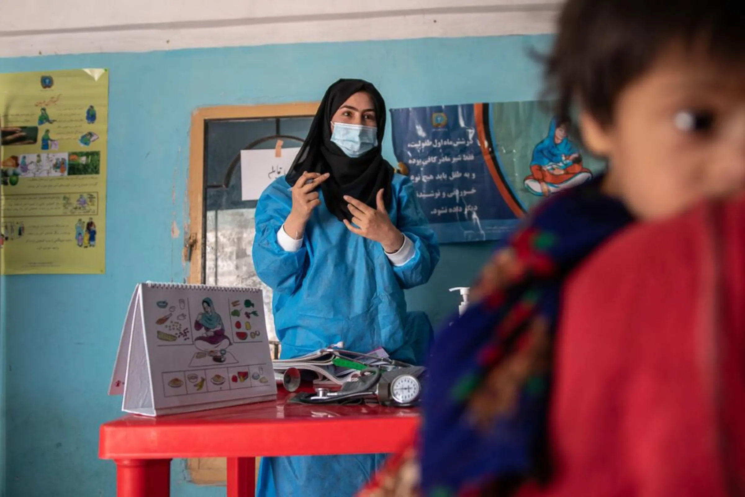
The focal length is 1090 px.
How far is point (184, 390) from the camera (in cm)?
241.8
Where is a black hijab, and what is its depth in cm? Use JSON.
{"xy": [338, 161], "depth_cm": 333.8}
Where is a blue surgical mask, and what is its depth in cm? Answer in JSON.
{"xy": [354, 139], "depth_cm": 337.5}
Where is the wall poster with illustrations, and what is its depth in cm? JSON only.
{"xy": [485, 164], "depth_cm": 423.5}
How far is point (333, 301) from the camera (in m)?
3.16
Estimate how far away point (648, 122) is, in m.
1.62
